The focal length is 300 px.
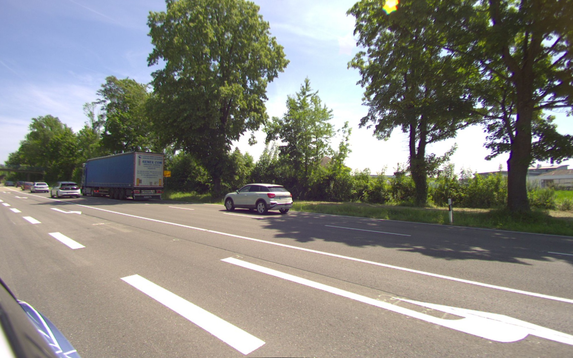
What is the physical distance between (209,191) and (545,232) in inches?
1132

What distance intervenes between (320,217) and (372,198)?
13.7m

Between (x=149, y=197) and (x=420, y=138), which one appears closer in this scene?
(x=420, y=138)

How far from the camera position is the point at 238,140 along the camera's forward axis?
86.5ft

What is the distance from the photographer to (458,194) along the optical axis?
77.3 feet

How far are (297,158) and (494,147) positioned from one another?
15.6 meters

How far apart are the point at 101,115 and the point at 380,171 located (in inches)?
2547

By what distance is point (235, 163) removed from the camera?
26.9 meters

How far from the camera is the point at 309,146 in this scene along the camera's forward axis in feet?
83.3

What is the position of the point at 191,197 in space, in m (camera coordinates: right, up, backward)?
(-9.35, -1.98, -30.75)

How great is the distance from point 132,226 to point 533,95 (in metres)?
16.9

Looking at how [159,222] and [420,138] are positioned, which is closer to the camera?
[159,222]

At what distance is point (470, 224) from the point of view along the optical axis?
11481 millimetres

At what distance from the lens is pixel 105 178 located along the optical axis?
95.7 feet

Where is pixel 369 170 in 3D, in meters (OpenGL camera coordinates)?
(7.92, 0.68, -27.06)

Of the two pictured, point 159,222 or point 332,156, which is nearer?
point 159,222

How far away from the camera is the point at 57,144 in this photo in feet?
250

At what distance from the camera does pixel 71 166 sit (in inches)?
2987

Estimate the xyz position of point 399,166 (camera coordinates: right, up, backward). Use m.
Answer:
(10.43, 1.04, -26.39)

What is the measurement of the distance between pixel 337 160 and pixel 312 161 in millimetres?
2671

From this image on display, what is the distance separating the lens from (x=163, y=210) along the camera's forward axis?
16.6 meters

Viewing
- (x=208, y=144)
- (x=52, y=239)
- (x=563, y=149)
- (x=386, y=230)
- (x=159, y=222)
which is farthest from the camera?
(x=208, y=144)

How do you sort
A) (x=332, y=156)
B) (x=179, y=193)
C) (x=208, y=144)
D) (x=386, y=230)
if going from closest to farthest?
(x=386, y=230) < (x=332, y=156) < (x=208, y=144) < (x=179, y=193)
